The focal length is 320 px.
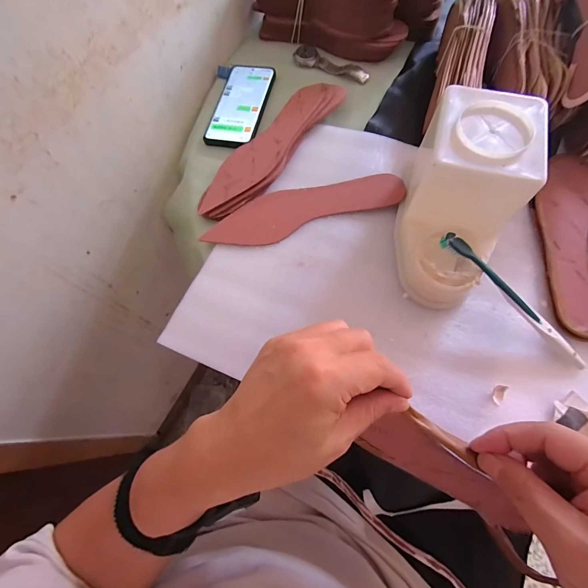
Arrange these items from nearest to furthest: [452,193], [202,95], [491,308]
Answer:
[452,193]
[491,308]
[202,95]

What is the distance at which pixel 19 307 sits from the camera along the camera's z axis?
406 millimetres

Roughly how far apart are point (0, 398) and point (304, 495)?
1.433 feet

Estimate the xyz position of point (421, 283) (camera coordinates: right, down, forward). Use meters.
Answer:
(0.133, -0.011, 0.334)

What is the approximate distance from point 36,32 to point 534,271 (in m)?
0.572

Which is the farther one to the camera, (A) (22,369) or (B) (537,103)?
(A) (22,369)

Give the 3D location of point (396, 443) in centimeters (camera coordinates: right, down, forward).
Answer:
(8.7, 12.7, 27.2)

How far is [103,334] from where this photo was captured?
21.99 inches

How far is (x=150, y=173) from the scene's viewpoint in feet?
1.661

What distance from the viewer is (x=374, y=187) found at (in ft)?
1.300

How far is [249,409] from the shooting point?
0.201 meters

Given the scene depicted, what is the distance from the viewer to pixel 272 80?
51.5cm

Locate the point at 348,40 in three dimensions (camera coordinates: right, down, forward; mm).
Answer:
(85, -396, 497)

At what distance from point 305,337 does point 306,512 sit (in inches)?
11.74

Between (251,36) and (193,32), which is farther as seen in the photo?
(251,36)

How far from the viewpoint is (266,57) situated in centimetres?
54.3

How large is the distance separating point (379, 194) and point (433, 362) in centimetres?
20.7

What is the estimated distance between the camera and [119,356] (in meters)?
0.624

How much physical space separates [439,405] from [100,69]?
0.529 metres

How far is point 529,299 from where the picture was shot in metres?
0.351

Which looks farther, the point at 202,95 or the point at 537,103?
the point at 202,95

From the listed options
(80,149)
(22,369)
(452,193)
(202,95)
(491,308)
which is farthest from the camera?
(202,95)

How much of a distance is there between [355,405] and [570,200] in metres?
0.387
